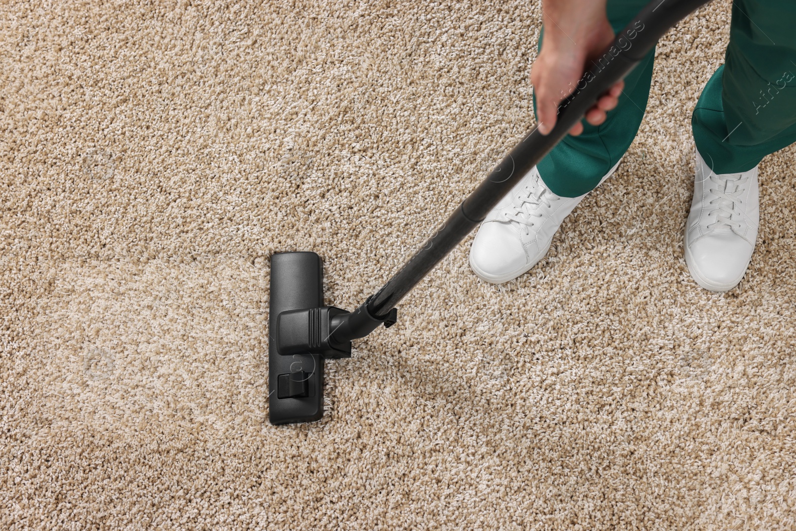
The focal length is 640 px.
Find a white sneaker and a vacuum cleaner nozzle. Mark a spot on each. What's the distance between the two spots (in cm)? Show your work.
White sneaker: pixel (521, 229), depth ≈ 98.9 cm
Vacuum cleaner nozzle: pixel (306, 336), depth ≈ 91.8 cm
Gap across the image ≈ 35.8 cm
Depth gap = 98.9 - 91.8 = 7.1 cm
Distance = sqrt(gap across the image^2 + depth gap^2) = sqrt(35.8^2 + 7.1^2) = 36.5 cm
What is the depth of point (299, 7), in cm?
112.3
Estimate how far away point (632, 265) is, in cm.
101.7
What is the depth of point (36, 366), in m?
1.020
